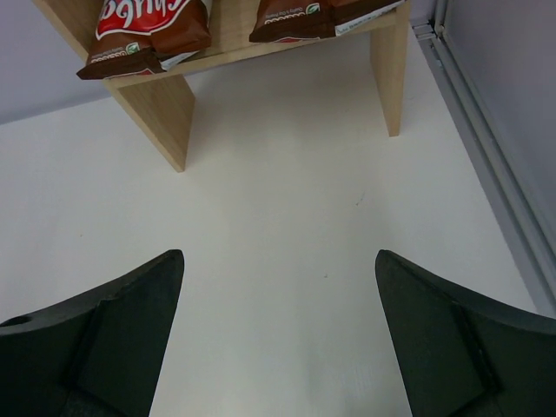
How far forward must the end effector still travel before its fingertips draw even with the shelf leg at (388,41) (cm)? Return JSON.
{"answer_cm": 38.6}
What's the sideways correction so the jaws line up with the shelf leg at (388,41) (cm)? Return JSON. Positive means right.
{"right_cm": 14.8}
